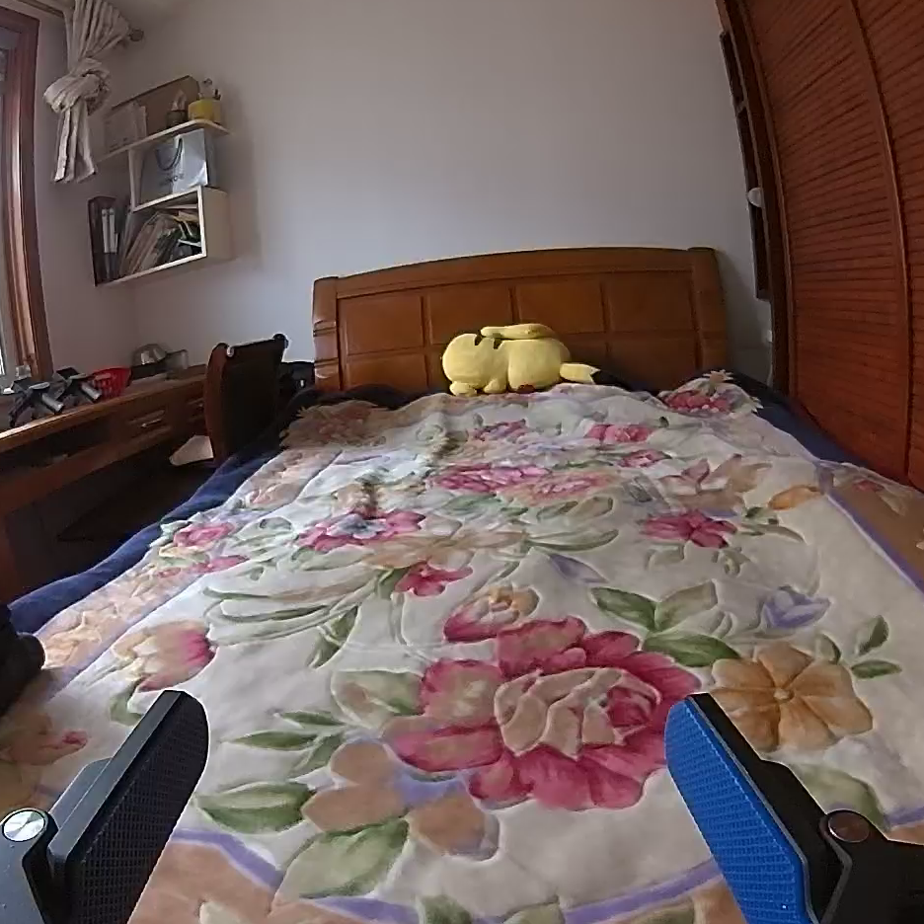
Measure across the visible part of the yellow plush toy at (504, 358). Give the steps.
True span ≈ 38.8 cm
Edge pixels: (442, 364), (568, 352)
Span in pixels = √((568 − 442)² + (364 − 352)²) = 127 px
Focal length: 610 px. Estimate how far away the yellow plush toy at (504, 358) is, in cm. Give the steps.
Distance from the camera = focal length × true span / span in pixels = 610 × 38.8 / 127 = 186.4 cm
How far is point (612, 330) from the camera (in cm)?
191.3
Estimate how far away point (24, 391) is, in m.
1.529
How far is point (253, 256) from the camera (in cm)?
213.9
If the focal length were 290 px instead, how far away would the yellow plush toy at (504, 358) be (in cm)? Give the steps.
Distance from the camera = focal length × true span / span in pixels = 290 × 38.8 / 127 = 88.6 cm
